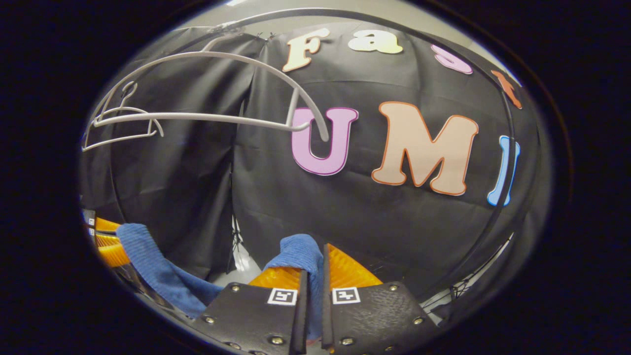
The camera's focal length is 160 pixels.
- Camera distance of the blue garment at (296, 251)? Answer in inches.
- 4in.
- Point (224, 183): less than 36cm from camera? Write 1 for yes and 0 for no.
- 0
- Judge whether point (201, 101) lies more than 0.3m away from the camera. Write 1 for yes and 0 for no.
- 1
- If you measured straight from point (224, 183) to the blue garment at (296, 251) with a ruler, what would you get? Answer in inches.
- Close to 32in.
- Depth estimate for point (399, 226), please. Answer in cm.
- That's 46cm.
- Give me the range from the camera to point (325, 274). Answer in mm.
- It's roughly 84mm from the lens.
